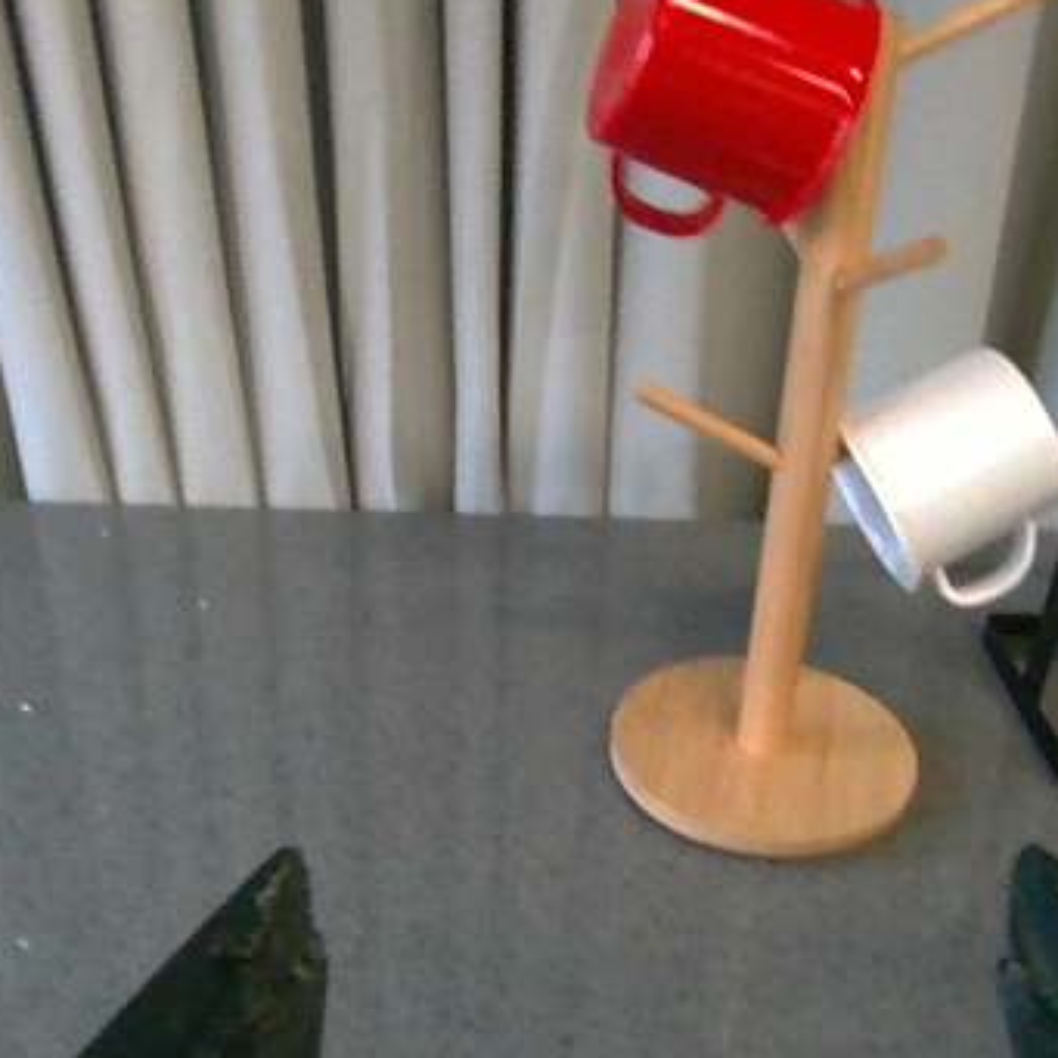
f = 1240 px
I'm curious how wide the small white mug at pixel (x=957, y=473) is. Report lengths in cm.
Probably around 7.9 centimeters.
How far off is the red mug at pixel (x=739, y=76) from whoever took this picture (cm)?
Around 35.9 centimeters.
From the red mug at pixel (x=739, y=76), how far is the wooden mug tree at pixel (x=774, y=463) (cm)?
Straight line: 14.0 centimeters.
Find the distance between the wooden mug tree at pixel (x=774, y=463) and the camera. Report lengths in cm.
The camera is 45.1 centimeters from the wooden mug tree at pixel (x=774, y=463).
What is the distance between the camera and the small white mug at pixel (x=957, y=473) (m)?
Somewhere near 0.439 meters.
